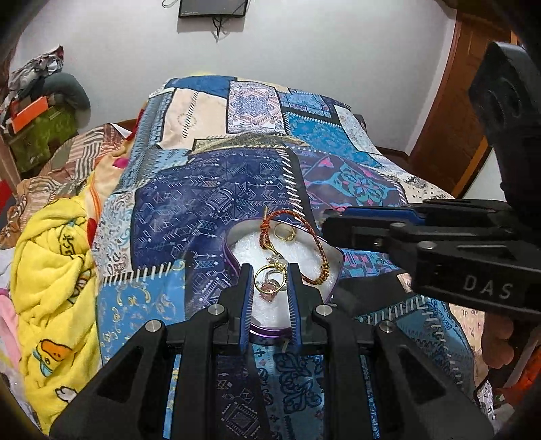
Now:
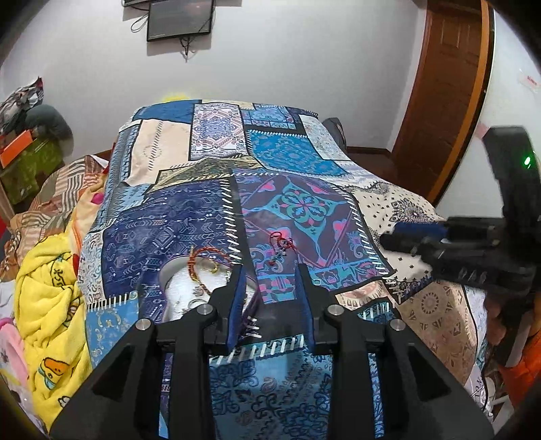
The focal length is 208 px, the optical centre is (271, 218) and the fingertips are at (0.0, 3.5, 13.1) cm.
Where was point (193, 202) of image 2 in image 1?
[251, 166]
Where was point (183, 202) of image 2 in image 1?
[239, 165]
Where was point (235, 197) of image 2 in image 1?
[296, 168]
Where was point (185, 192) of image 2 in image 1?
[241, 156]
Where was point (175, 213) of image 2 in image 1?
[231, 176]
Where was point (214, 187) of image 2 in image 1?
[272, 154]
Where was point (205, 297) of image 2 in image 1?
[283, 267]
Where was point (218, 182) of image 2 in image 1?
[275, 151]
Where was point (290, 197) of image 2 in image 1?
[348, 176]
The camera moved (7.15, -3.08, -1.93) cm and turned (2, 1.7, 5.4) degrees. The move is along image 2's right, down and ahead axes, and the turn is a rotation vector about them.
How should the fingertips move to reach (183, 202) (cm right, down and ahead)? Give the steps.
In image 1: (239, 165)
Lens distortion: too large to triangulate
Depth by eye ≈ 27.8 cm
Right of the camera ≈ -12.7 cm
Down from the camera ≈ -2.3 cm
Offset = (right, down, depth) − fingertips = (-12.7, -2.3, 27.8) − (0.0, 3.5, 13.1) = (-12.7, -5.8, 14.7) cm
Is that point where the fingertips would close? no
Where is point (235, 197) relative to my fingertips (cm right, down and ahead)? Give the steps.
In image 1: (296, 168)
Lens distortion: small
Corrected for the turn = (296, 168) rotated by (-2, -1.7, -5.4) degrees = (285, 174)
Shift in x = 285 − 235 = 50 px
Pixels from centre = 285 − 271 = 14 px
Depth = (focal length × move right − pixels from centre × move ahead) / shift = (208 × 7.15 − 14 × (-1.93)) / 50 = (1487.2 − (-27.02)) / 50 = 1514.22 / 50 = 30.3 cm
Right of the camera = (x − centre x) × depth / focal length = (235 − 271) × 30.3 / 208 = -5.2 cm
Down from the camera = (y − centre y) × depth / focal length = (197 − 218) × 30.3 / 208 = -3.1 cm
Offset = (right, down, depth) − fingertips = (-5.2, -3.1, 30.3) − (0.0, 3.5, 13.1) = (-5.2, -6.6, 17.2) cm
Is that point where the fingertips would close? no
